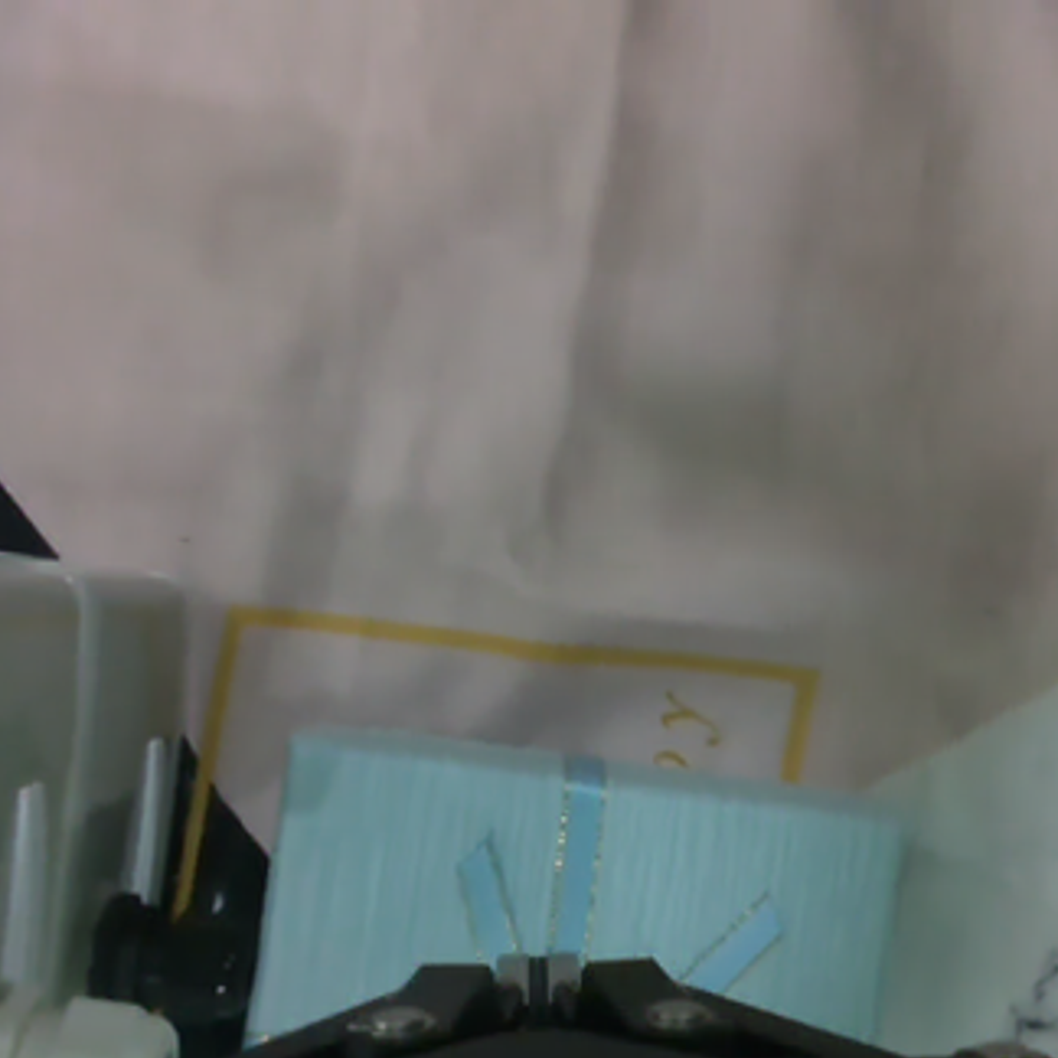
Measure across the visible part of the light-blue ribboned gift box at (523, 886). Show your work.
Physical size ≈ 15.0 cm
Edges: (269, 886), (896, 886)
Size in pixels = 896 - 269 = 627 px
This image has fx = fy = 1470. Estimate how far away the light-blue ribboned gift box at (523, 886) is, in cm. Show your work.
Depth = focal length · physical size / size in pixels = 1470 · 15.0 / 627 = 35.2 cm
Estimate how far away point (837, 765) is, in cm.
42.2
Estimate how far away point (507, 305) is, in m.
0.421
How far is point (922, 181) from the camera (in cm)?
42.4
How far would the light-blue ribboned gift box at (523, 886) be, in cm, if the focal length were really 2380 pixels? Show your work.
Depth = focal length · physical size / size in pixels = 2380 · 15.0 / 627 = 56.9 cm
